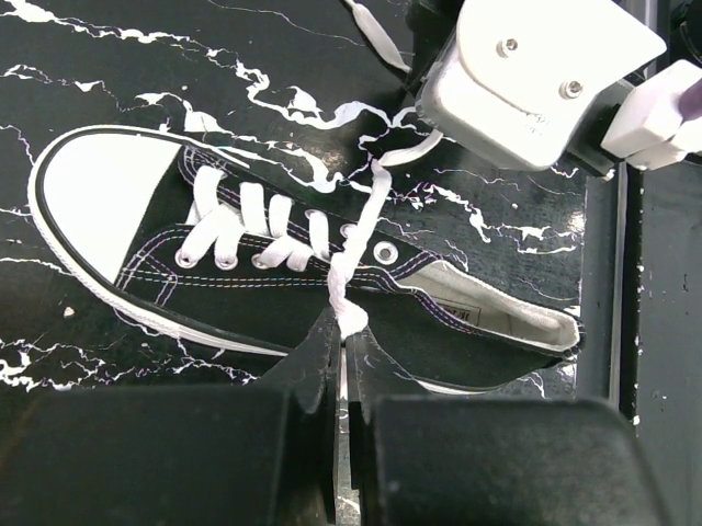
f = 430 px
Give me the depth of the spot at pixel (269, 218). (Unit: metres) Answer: Roughly 0.177 meters.
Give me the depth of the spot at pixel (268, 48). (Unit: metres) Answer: Roughly 0.259 meters.
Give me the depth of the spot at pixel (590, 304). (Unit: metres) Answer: Roughly 0.281 meters.
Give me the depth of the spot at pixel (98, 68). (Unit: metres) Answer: Roughly 0.234 meters.
